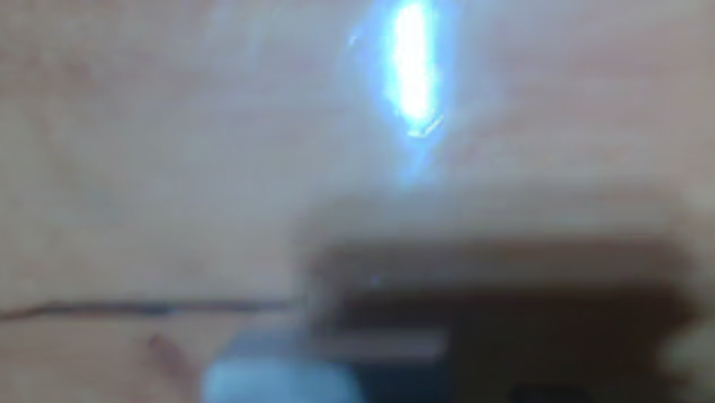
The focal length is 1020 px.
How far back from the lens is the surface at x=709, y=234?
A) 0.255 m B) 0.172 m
A) 0.255 m
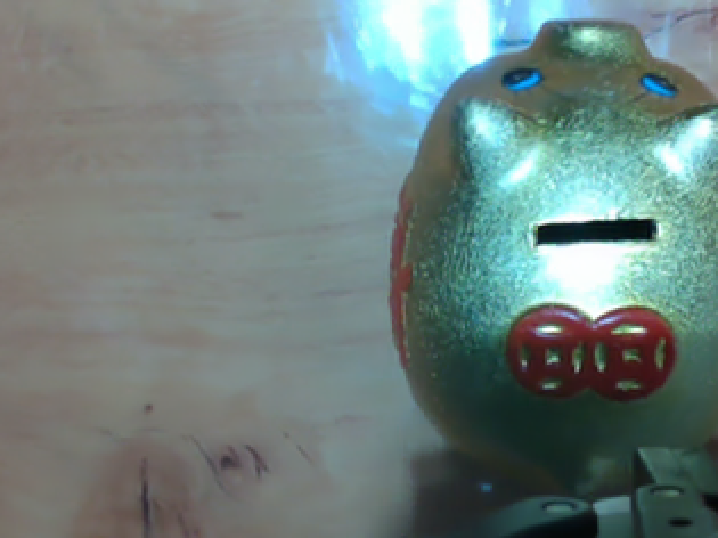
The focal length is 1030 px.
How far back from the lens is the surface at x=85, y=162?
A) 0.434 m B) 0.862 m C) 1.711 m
A) 0.434 m
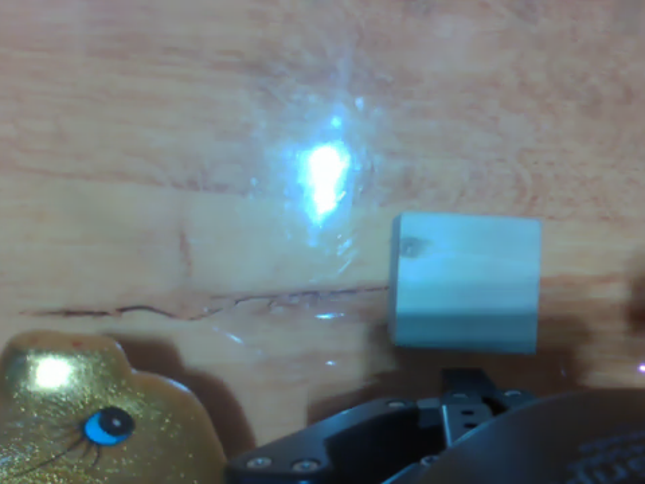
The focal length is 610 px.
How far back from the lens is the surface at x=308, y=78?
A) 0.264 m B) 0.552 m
A) 0.264 m
